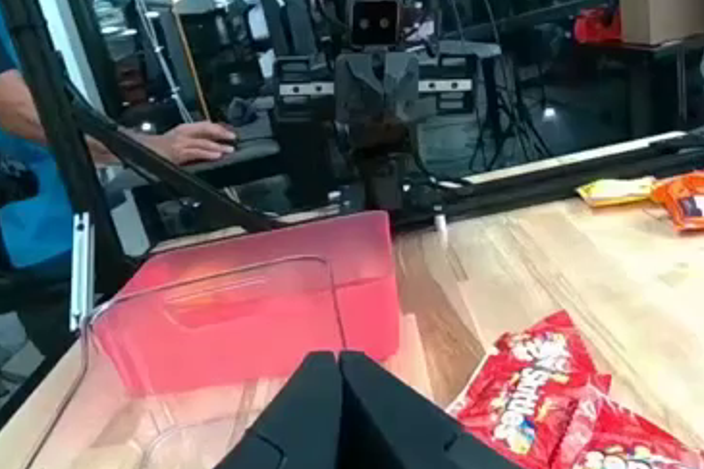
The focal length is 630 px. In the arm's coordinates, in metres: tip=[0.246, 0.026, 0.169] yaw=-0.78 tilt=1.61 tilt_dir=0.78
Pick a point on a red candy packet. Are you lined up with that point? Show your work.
Red candy packet: at (625, 464)
Where the gripper would land if it went straight down: below the picture
Offset right in the picture ≈ 0.115 m
Offset up in the picture ≈ 0.149 m
Picture right, in the arm's axes = (cos(yaw), sin(yaw)) = (cos(-0.78), sin(-0.78)) = (0.711, -0.703)
Picture up, in the arm's axes = (-sin(yaw), cos(yaw)) = (0.703, 0.711)
Move = offset right · picture right + offset up · picture up = 0.115 · (0.711, -0.703) + 0.149 · (0.703, 0.711) = (0.187, 0.025) m
Goal = tip + move = (0.246, 0.026) + (0.187, 0.025) = (0.433, 0.051) m
Distance to move = √(0.187² + 0.025²) = 0.189 m
Lined up (within 0.02 m)? 0.189 ≥ 0.02, so no
